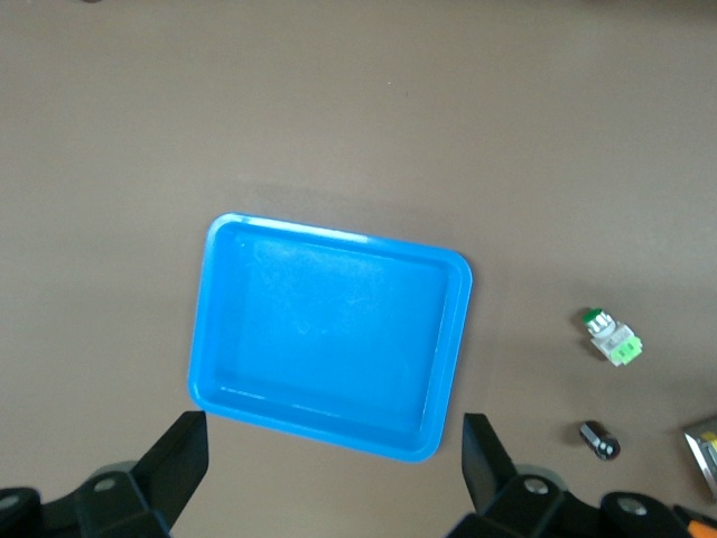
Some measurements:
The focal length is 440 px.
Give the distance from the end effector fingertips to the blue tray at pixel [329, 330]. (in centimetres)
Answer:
roughly 40 cm
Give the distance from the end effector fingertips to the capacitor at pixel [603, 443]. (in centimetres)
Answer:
roughly 44 cm
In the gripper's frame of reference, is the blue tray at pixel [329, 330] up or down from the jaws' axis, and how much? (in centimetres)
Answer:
5 cm down
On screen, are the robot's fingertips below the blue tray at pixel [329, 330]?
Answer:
yes
